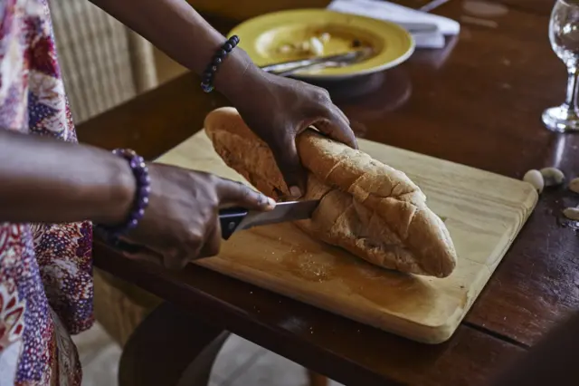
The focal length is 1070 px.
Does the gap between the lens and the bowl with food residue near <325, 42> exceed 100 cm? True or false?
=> True
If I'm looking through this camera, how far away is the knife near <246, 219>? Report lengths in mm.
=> About 1068 mm
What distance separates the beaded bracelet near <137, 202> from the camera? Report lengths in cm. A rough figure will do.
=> About 97 cm
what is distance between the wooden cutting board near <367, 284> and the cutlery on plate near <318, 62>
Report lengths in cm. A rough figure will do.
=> About 52 cm
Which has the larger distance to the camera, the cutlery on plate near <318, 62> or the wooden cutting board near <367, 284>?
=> The cutlery on plate
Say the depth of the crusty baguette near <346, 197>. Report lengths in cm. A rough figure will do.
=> About 118 cm
